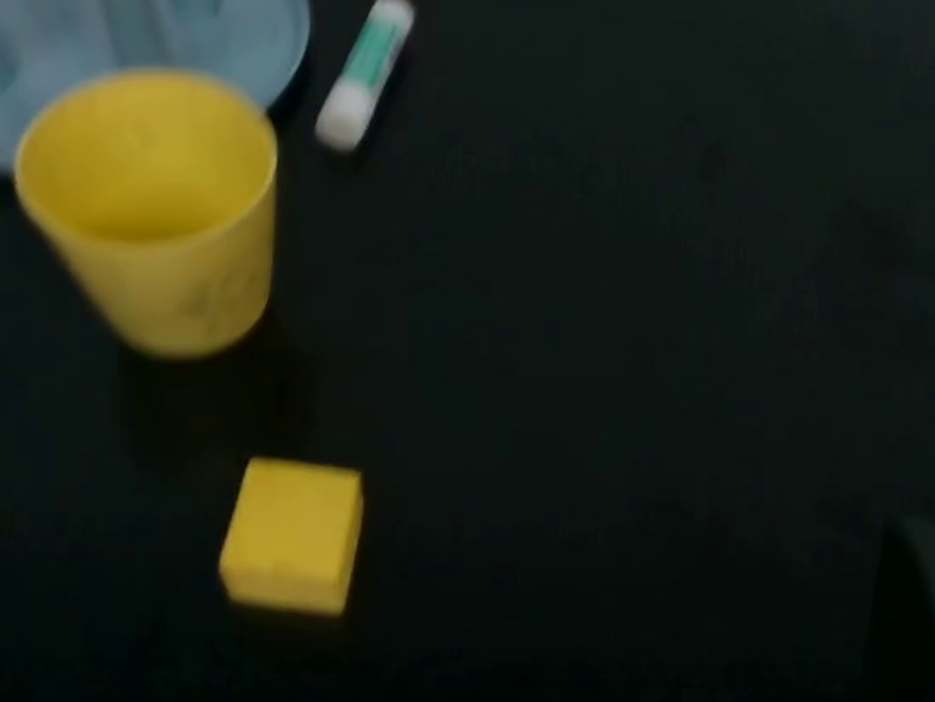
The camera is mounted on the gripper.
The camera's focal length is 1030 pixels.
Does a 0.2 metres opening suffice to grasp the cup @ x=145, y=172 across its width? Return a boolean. True
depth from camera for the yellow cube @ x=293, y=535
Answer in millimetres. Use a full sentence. The yellow cube @ x=293, y=535 is at a depth of 314 millimetres.
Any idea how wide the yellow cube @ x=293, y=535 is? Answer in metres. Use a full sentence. A gripper closing on the yellow cube @ x=293, y=535 needs an opening of about 0.039 metres.
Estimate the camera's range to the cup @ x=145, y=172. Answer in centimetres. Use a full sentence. The cup @ x=145, y=172 sits 38.1 centimetres from the camera.
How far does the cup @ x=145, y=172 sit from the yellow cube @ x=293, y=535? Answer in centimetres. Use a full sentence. The segment joining the yellow cube @ x=293, y=535 and the cup @ x=145, y=172 has a length of 15.3 centimetres.
